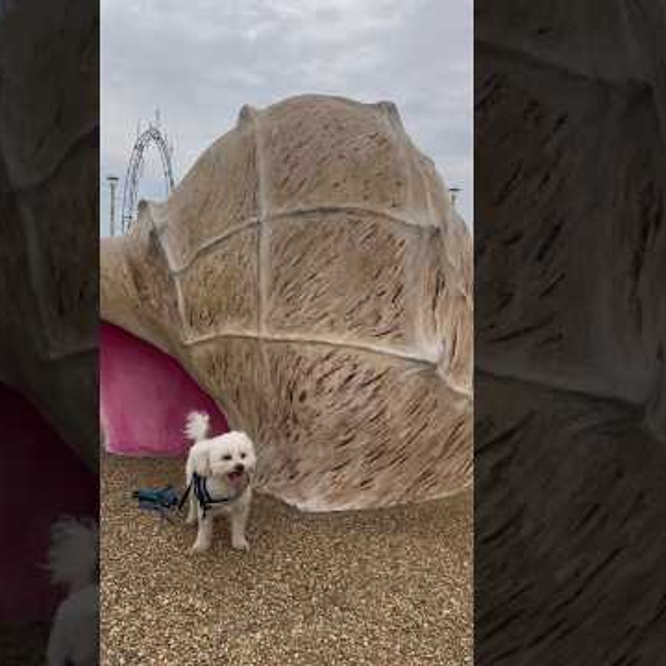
[request] To pick up the white fluffy dog at x=219, y=481, how wide is it across?
a) 1.9 ft b) 1.2 ft c) 0.4 ft d) 0.7 ft
[reply] d) 0.7 ft
[request] Give me the depth of the white fluffy dog at x=219, y=481.
a) 9.9 ft b) 21.1 ft c) 96.3 ft d) 45.1 ft
[reply] a) 9.9 ft
